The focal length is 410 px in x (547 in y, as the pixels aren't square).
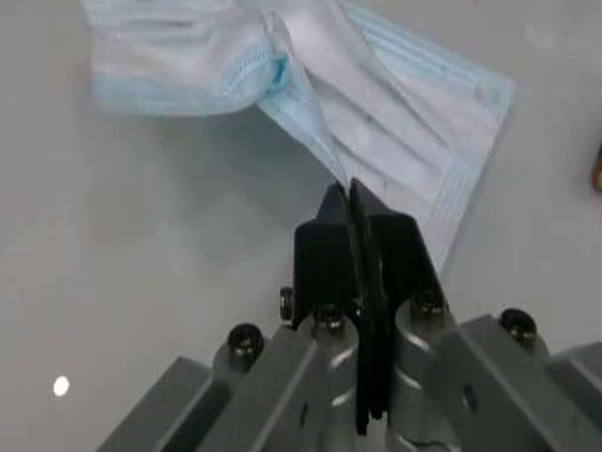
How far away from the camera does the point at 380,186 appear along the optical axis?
153mm

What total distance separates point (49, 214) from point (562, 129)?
0.566 ft

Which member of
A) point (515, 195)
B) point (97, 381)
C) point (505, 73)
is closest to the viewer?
point (97, 381)

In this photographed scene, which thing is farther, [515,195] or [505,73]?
[505,73]

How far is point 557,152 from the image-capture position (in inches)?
5.29

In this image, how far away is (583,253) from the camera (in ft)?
0.376

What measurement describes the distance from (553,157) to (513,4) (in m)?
0.075

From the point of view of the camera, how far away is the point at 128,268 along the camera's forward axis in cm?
11.9

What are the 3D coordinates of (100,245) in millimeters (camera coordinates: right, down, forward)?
(-60, 4, 123)

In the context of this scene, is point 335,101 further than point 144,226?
Yes

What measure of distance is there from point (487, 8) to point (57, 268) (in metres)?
0.185

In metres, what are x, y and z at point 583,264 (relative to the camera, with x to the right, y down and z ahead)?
(0.079, 0.008, 0.113)

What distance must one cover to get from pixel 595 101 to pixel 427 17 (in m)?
0.070

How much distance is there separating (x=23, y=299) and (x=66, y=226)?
2.0 centimetres

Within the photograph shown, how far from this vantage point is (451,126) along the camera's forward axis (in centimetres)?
15.8

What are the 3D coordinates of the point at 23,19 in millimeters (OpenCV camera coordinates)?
(-129, -72, 187)

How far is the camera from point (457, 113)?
15.9 centimetres

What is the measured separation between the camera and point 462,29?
171 millimetres

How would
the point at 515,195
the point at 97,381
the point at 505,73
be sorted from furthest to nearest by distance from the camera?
the point at 505,73, the point at 515,195, the point at 97,381

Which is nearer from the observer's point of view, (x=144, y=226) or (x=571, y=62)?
(x=144, y=226)

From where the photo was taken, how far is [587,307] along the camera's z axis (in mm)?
106

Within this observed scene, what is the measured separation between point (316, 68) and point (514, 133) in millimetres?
75

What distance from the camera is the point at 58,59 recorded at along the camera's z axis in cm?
17.0
